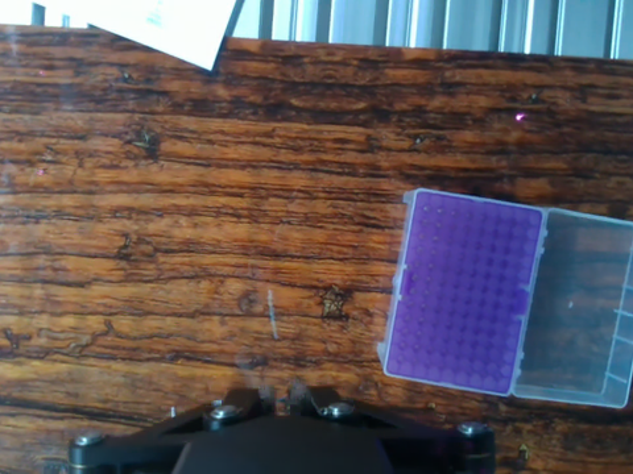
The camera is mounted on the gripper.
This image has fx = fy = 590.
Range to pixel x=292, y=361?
The image puts pixel x=292, y=361 at a depth of 433 mm.
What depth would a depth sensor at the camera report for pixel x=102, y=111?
The estimated depth of pixel x=102, y=111 from the camera is 416 mm.
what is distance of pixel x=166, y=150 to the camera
The estimated depth of pixel x=166, y=150 from the camera is 420 mm.
